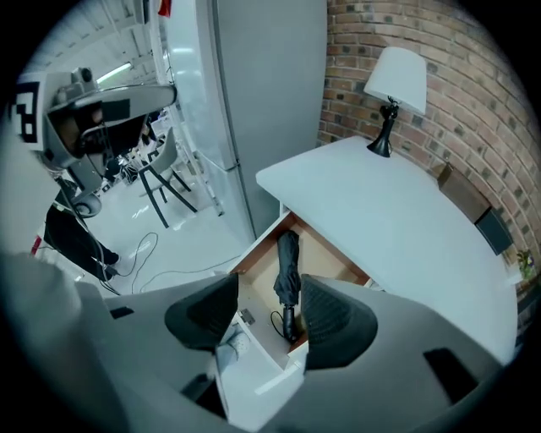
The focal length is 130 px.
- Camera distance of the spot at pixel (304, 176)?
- 0.285 m
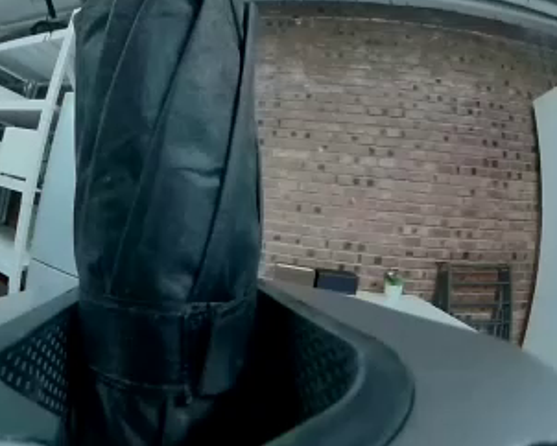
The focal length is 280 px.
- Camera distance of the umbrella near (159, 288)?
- 0.065 m
